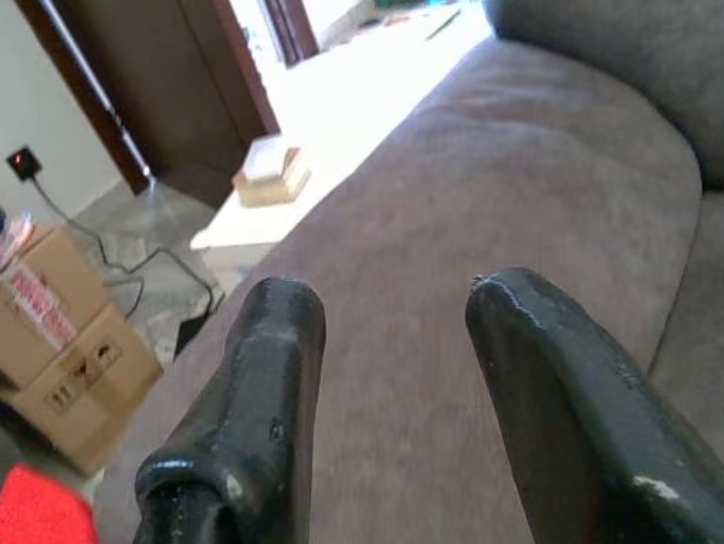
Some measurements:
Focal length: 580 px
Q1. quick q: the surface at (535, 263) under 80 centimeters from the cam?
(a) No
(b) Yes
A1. b

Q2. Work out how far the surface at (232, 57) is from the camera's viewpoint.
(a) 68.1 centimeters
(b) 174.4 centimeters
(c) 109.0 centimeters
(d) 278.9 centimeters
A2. c

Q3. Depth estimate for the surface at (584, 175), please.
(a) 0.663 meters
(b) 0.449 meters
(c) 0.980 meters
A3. b

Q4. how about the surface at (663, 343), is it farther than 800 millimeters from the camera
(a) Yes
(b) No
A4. b

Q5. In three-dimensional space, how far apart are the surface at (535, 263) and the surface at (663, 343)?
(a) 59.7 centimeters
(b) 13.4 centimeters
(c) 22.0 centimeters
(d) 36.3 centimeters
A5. b

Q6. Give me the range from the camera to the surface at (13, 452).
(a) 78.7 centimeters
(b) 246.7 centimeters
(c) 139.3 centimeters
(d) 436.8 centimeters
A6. a

